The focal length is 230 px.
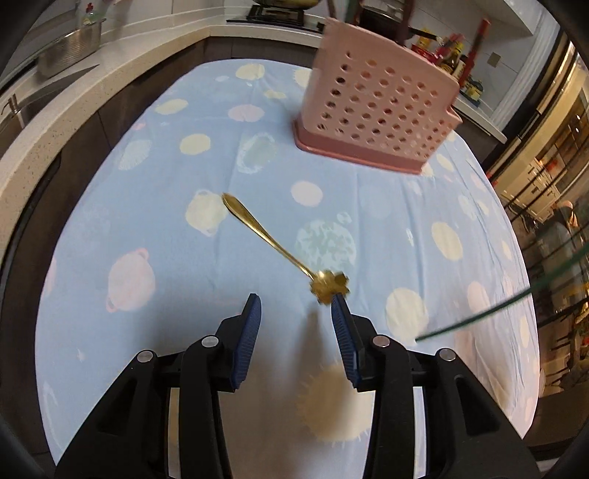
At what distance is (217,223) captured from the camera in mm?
165

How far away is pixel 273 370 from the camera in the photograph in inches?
4.93

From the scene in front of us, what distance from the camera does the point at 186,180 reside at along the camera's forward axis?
0.177 meters

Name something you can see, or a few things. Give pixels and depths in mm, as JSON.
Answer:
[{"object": "gold spoon", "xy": [272, 243], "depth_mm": 168}, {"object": "blue patterned tablecloth", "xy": [176, 258], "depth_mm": 144}, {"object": "pink perforated utensil holder", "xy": [379, 111], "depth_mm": 188}]

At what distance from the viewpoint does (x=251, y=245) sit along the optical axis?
0.164m

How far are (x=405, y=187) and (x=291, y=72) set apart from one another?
0.944 ft

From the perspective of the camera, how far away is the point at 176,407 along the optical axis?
98mm

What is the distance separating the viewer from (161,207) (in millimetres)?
160

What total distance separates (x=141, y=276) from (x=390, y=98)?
260 mm

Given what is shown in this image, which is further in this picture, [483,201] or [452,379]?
[483,201]

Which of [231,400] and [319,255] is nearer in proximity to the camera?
[231,400]

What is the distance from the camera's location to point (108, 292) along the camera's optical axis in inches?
4.66

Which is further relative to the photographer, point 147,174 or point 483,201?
point 483,201

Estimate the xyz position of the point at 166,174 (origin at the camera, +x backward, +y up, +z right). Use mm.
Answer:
(-176, 58, -117)

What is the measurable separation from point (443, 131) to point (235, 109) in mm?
261

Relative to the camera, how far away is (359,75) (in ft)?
0.512

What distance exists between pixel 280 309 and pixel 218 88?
32.0cm

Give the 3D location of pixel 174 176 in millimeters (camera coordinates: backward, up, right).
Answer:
(-177, 56, -108)
